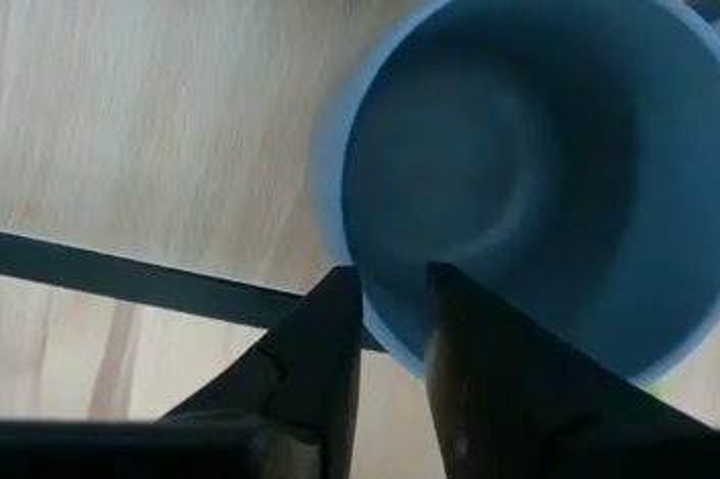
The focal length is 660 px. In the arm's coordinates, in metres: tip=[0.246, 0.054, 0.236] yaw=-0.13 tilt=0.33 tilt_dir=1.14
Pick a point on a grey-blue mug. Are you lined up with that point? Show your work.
Grey-blue mug: pixel (551, 172)
Going straight down, the gripper lands at: (333, 227)
Gap right in the picture ≈ 0.061 m
Gap up in the picture ≈ 0.018 m
Picture right, in the arm's axes = (cos(yaw), sin(yaw)) = (cos(-0.13), sin(-0.13)) = (0.992, -0.130)
Picture up, in the arm's axes = (-sin(yaw), cos(yaw)) = (0.130, 0.992)
Move = gap right × picture right + gap up × picture up = 0.061 × (0.992, -0.130) + 0.018 × (0.130, 0.992) = (0.063, 0.010) m
Goal = tip + move = (0.246, 0.054) + (0.063, 0.010) = (0.309, 0.064) m
Length of the move = √(0.063² + 0.010²) = 0.064 m
Lined up (within 0.02 m)? 0.064 ≥ 0.02, so no
